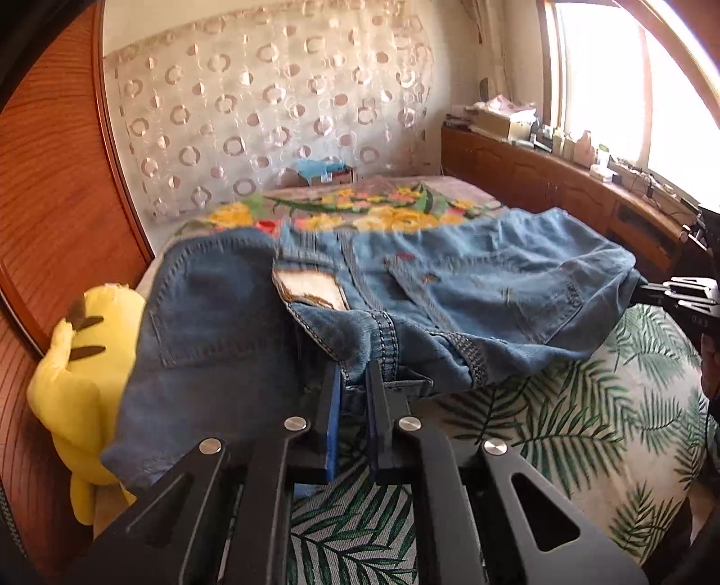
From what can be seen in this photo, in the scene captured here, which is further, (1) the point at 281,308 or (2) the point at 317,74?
(2) the point at 317,74

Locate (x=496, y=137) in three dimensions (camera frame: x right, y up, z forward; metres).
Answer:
(0.932, 1.080, 1.412)

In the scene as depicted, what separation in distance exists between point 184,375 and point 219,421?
5.0 cm

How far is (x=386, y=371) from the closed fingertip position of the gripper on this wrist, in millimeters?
29

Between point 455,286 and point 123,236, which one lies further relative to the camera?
point 123,236

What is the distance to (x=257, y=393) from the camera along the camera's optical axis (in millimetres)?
157

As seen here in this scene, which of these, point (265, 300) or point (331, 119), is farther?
point (331, 119)

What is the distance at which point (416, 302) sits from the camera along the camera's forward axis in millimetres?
234

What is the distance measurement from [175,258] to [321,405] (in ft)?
0.799

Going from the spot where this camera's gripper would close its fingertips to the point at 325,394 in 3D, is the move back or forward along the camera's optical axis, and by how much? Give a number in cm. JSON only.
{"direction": "back", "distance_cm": 3.6}

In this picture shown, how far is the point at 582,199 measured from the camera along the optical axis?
3.330ft

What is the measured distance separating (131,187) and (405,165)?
204.8 cm

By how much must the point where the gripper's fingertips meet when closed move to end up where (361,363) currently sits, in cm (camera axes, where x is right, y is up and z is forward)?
(0.4, 0.5, 0.6)

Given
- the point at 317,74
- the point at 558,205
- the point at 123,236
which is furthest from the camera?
the point at 317,74

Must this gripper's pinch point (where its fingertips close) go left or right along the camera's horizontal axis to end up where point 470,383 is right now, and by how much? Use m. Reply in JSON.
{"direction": "right", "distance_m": 0.073}

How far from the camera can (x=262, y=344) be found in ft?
0.608

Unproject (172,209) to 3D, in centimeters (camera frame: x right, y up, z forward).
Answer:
(-129.0, 66.1, 159.1)

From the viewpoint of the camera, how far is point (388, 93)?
1.551m

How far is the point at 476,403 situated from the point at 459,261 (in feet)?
0.528

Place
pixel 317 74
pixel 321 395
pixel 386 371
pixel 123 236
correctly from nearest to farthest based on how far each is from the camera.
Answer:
pixel 321 395 → pixel 386 371 → pixel 123 236 → pixel 317 74

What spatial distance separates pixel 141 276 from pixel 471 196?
1.513 metres

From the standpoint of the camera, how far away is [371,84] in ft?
4.883

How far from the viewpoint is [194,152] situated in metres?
1.429

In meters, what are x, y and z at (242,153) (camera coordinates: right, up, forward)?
(-0.742, 0.994, 1.563)

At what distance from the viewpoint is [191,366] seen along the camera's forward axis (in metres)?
0.169

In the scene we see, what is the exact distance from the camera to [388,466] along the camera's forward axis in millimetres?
65

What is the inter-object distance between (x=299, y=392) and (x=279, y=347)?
37 millimetres
